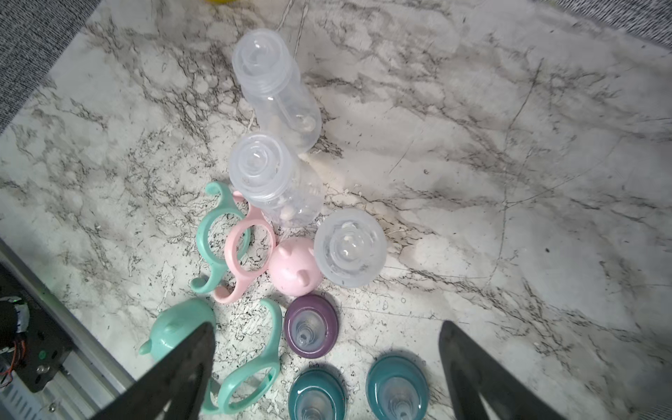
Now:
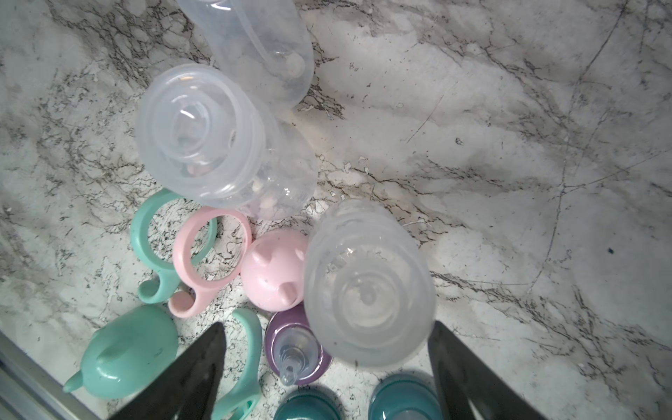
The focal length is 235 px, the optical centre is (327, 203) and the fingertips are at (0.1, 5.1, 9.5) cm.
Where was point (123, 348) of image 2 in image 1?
[181, 323]
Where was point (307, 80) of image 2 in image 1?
[317, 133]
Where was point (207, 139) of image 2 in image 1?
[265, 168]
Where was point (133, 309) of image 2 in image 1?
[183, 302]
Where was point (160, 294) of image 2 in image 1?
[208, 284]
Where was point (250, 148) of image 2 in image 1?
[286, 172]
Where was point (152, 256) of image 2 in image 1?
[209, 252]
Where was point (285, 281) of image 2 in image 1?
[301, 269]
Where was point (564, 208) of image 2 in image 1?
[508, 218]
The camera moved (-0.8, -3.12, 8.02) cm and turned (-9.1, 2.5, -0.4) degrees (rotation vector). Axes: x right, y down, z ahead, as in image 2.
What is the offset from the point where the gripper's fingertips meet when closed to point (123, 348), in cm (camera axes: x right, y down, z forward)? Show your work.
Match in image 1: (181, 323)
Lens distortion: small
Corrected for the turn = (181, 323) rotated by (9.1, -2.5, 0.4) degrees = (176, 281)
Shift in y = 281 - 348 = -67 px
Pixels from centre = 281 - 203 = 78 px
Depth = (focal length * move down - pixels from centre * move ahead) / shift = (235 * (-3.12) - 78 * 8.02) / (-67) = (-733.2 - 625.56) / (-67) = -1358.76 / (-67) = 20.3 cm
Right of the camera ≈ -17.6 cm
Down from the camera ≈ 11.6 cm
From the fingertips = (right, down, depth) - fingertips = (-17.6, 11.6, 20.3) - (0.1, 5.1, 9.5) = (-17.7, 6.5, 10.8) cm
Between the fingers? no
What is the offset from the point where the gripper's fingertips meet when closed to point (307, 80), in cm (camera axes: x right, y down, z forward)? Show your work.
Match in image 1: (317, 133)
Lens distortion: small, but non-square pixels can throw off triangulation
Estimated depth ≈ 21.6 cm
Right of the camera ≈ -1.8 cm
Down from the camera ≈ -10.5 cm
From the fingertips = (right, down, depth) - fingertips = (-1.8, -10.5, 21.6) - (0.1, 5.1, 9.5) = (-1.9, -15.6, 12.1) cm
Between the fingers? no
